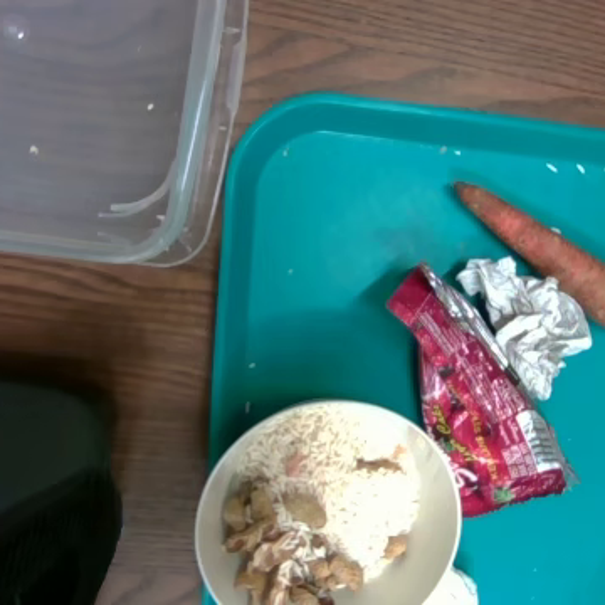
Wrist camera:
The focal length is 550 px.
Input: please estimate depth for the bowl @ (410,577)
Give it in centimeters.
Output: 26.5 centimeters
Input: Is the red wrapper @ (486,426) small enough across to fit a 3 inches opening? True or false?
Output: True
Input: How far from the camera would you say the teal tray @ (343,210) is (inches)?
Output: 10.9 inches
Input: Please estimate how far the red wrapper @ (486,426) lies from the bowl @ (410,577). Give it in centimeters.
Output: 8.2 centimeters
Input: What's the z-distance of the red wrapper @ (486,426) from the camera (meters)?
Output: 0.268 meters
